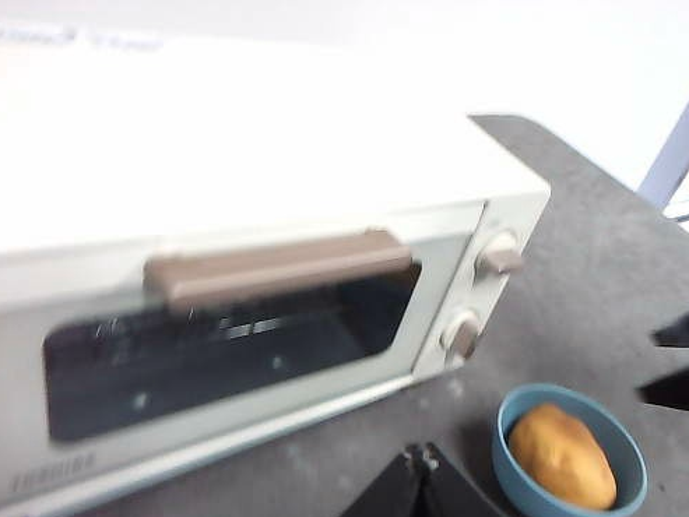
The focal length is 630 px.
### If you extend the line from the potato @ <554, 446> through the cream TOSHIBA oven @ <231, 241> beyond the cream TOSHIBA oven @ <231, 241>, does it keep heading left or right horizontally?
left

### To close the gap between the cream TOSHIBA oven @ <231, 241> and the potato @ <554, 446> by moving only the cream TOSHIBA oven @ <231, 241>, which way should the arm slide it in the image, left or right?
right

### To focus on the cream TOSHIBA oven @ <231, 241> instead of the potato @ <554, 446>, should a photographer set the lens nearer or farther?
nearer

